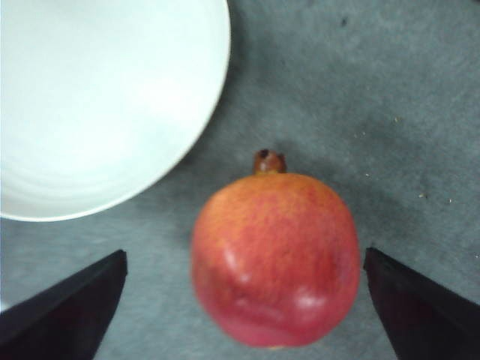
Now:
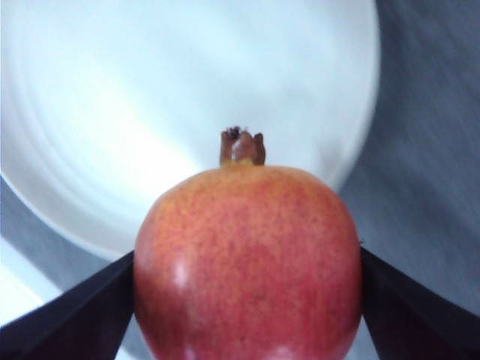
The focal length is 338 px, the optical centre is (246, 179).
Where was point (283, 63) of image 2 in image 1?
[153, 23]
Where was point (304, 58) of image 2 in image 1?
[168, 14]
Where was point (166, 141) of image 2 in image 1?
[70, 112]
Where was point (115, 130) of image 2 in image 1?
[26, 115]
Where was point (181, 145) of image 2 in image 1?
[83, 112]
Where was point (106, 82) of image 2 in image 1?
[16, 79]
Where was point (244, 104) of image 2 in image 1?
[129, 63]
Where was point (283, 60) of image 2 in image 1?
[152, 21]
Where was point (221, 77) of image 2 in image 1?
[107, 48]
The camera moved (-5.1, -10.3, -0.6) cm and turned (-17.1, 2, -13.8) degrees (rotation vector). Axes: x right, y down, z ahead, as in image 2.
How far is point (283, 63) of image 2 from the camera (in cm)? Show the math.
In image 1: (153, 23)
Lens distortion: small
Without the rotation = (153, 23) rotated by (17.1, -2, 13.8) degrees = (181, -152)
Parallax in y = -152 - 63 = -215 px
Pixels from centre = -152 - 179 = -331 px
Depth = (focal length × move down - pixels from centre × move ahead) / parallax = (338 × (-10.3) - (-331) × (-0.6)) / (-215) = (-3481.4 - 198.6) / (-215) = -3680 / (-215) = 17.1 cm
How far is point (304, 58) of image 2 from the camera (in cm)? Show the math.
In image 1: (168, 14)
Lens distortion: small
Without the rotation = (168, 14) rotated by (17.1, -2, 13.8) degrees = (201, -160)
Parallax in y = -160 - 58 = -218 px
Pixels from centre = -160 - 179 = -339 px
Depth = (focal length × move down - pixels from centre × move ahead) / parallax = (338 × (-10.3) - (-339) × (-0.6)) / (-218) = (-3481.4 - 203.4) / (-218) = -3684.8 / (-218) = 16.9 cm
